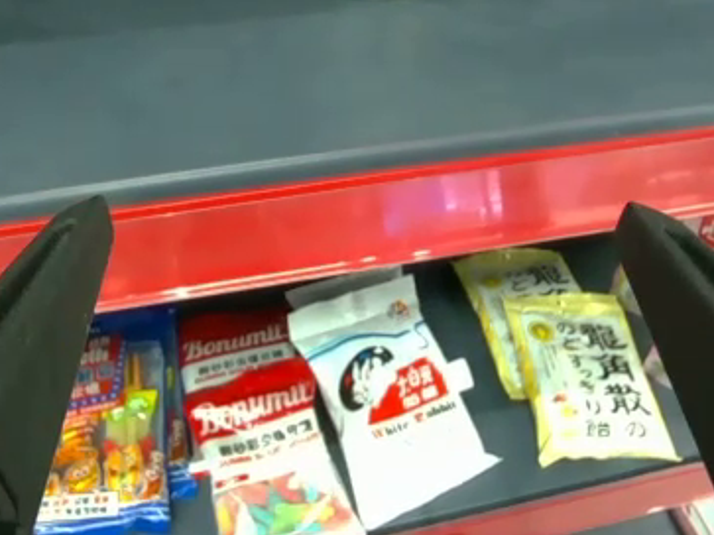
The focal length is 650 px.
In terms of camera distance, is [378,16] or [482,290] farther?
[482,290]

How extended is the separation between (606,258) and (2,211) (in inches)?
27.85

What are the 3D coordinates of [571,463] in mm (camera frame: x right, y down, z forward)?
(206, 187, 634)

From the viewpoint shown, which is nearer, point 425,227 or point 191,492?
point 425,227

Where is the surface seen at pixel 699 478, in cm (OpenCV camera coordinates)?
(33.2, 20.5, 64.7)

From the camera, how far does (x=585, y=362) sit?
682mm

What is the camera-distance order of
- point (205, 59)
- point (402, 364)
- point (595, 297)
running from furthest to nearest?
point (595, 297) > point (402, 364) > point (205, 59)

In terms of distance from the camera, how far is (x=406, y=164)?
26.8 cm

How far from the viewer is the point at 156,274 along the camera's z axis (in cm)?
25.4

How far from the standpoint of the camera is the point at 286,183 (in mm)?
258

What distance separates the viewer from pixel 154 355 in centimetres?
65.9

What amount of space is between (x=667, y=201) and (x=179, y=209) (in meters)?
0.215

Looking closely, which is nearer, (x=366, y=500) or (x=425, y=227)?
(x=425, y=227)

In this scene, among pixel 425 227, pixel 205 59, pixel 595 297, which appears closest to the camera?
pixel 425 227

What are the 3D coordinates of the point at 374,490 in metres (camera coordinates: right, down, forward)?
(0.017, 0.202, 0.593)

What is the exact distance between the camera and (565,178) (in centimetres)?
28.1

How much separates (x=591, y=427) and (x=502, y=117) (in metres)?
0.445

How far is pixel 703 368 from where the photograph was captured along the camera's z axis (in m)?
0.109

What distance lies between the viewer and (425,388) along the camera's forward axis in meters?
0.632

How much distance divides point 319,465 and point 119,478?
0.179 m

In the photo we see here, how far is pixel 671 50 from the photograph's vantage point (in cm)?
33.7

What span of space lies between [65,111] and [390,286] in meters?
0.444

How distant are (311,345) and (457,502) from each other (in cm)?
19.9
